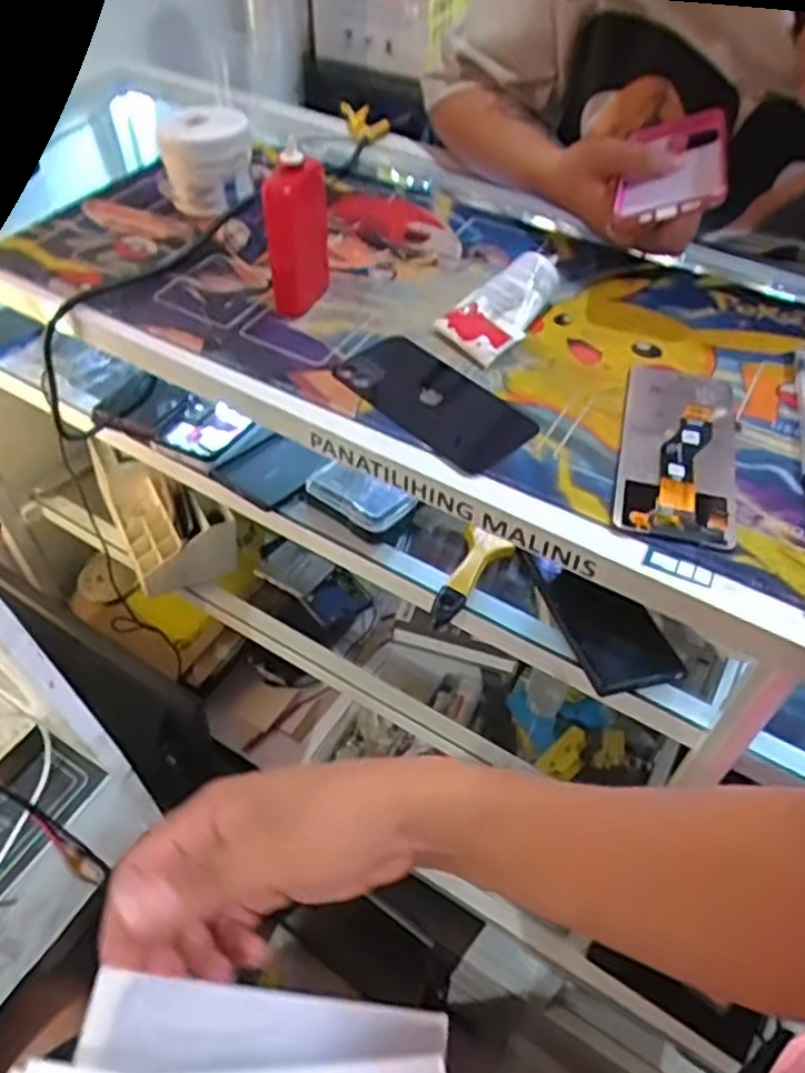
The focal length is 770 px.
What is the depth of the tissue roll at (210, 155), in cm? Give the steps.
Edge pixels: (205, 105), (205, 218)
Real size ≈ 9.4 cm
Size in pixels = 218 − 105 = 113 px
Distance from the camera = focal length × real size ÷ size in pixels = 770 × 9.4 ÷ 113 = 64.1 cm
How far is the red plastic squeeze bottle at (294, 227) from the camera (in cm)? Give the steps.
Edge pixels: (281, 158), (291, 318)
Real size ≈ 11.2 cm
Size in pixels = √((291 − 281)² + (318 − 158)²) = 160 px
Distance from the camera = focal length × real size ÷ size in pixels = 770 × 11.2 ÷ 160 = 53.9 cm
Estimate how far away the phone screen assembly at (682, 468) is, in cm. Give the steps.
Edge pixels: (674, 370), (674, 540)
Real size ≈ 10.8 cm
Size in pixels = 540 − 370 = 170 px
Distance from the camera = focal length × real size ÷ size in pixels = 770 × 10.8 ÷ 170 = 48.9 cm
